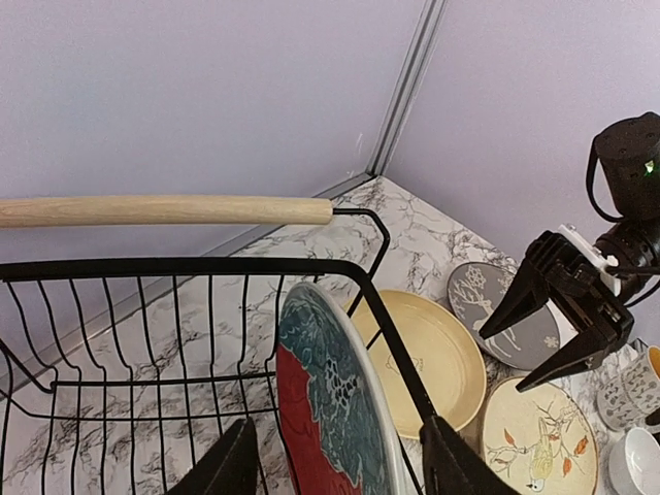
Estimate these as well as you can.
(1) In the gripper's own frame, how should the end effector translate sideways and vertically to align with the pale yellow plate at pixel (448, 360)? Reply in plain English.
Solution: The in-plane displacement from the gripper axis to the pale yellow plate at pixel (448, 360) amounts to 13.7cm right and 20.0cm down.
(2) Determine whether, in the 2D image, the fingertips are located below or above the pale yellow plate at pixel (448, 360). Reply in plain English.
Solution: The fingertips appear below the pale yellow plate at pixel (448, 360) in the 2D image.
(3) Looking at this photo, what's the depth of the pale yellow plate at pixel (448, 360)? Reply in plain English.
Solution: The distance from the camera to the pale yellow plate at pixel (448, 360) comes out to 40.7cm.
